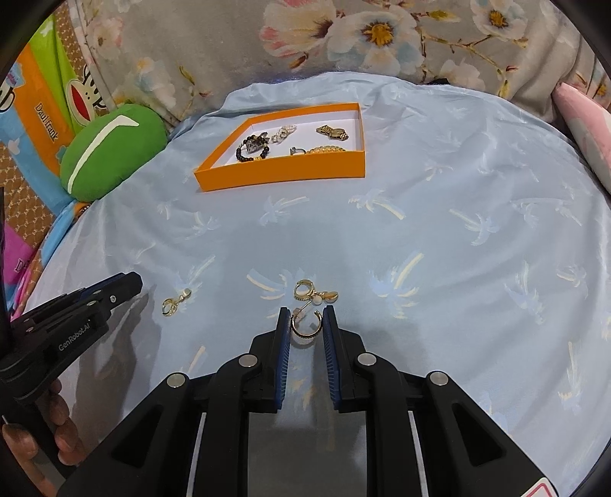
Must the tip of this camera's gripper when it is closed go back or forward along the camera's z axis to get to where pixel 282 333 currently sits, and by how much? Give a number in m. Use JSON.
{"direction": "back", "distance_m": 0.029}

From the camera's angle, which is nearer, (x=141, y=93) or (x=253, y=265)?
(x=253, y=265)

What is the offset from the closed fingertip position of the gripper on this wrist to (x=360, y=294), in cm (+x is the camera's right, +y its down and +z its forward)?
(3.3, -1.3, 1.9)

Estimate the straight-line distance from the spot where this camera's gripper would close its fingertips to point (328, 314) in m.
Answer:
0.02

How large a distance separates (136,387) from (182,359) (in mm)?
52

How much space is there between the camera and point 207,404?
0.205 feet

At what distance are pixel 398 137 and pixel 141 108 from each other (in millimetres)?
703

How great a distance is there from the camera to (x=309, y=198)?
0.742 feet

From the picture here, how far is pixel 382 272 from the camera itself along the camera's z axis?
15.6 centimetres

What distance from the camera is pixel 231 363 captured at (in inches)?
2.98

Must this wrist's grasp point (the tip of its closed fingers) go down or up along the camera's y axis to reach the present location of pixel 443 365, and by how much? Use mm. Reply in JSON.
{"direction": "down", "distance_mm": 24}

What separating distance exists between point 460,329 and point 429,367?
0.107 feet

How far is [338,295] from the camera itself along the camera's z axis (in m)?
0.15

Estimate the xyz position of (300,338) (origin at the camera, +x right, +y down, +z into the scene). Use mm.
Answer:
(-4, 48, 136)

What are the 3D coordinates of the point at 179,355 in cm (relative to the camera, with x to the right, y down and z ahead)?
(-9.0, 6.9, 13.9)

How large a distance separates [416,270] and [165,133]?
0.71 metres

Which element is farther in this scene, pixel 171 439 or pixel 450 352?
pixel 450 352

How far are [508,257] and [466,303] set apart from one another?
0.07m

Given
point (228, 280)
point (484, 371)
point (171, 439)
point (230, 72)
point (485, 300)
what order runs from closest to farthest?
point (171, 439) < point (484, 371) < point (485, 300) < point (228, 280) < point (230, 72)

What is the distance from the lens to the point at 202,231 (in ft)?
0.73

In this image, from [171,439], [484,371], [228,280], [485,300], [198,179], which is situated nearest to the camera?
[171,439]

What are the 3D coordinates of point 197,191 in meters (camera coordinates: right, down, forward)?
(-0.149, -0.089, 0.287)

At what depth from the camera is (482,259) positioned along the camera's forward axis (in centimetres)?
14.4

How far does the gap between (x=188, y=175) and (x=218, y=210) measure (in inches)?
6.06

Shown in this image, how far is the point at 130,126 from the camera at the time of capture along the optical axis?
1.429 feet

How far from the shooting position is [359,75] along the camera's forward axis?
0.39 meters
